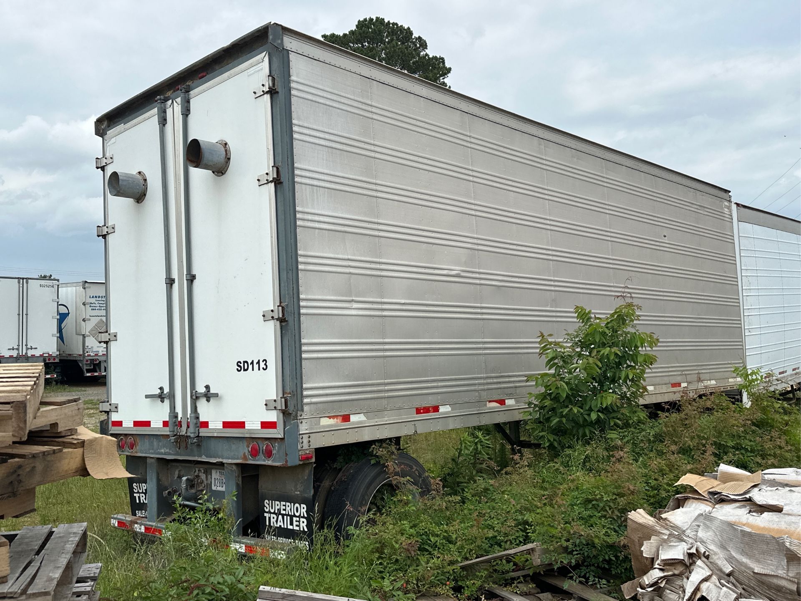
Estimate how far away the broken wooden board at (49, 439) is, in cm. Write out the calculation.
Edges: (15, 442), (84, 441)
Physical size ≈ 35.1 cm
Size in the image = √((84 - 15)² + (442 - 441)²) = 69 px
Focal length ≈ 730 px
Distance = focal length × physical size / size in the image = 730 × 35.1 / 69 = 371.3 cm
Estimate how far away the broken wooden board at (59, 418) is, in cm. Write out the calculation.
Edges: (31, 422), (83, 414)
Physical size ≈ 25.6 cm
Size in the image = √((83 - 31)² + (422 - 414)²) = 53 px
Distance = focal length × physical size / size in the image = 730 × 25.6 / 53 = 352.6 cm
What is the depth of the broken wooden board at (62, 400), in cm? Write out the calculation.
Edges: (40, 399), (80, 400)
Physical size ≈ 20.8 cm
Size in the image = √((80 - 40)² + (400 - 399)²) = 40 px
Distance = focal length × physical size / size in the image = 730 × 20.8 / 40 = 379.6 cm
